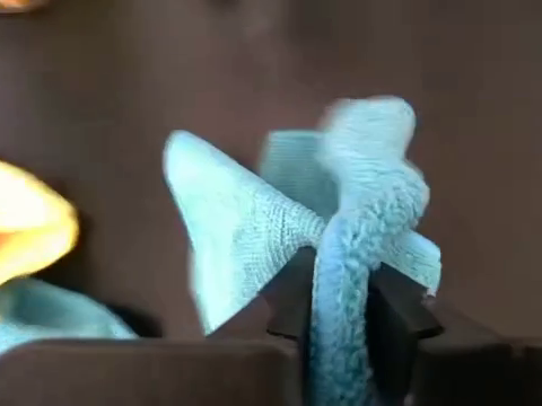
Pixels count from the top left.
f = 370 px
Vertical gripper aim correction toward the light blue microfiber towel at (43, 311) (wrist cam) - Down
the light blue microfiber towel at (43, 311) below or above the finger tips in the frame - Below
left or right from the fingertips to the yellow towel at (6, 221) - Left
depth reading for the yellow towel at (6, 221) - 8.0 in
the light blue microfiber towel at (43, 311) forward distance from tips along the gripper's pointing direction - 2.8 in
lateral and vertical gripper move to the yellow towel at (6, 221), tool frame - Left by 6.9 in; down by 0.9 in
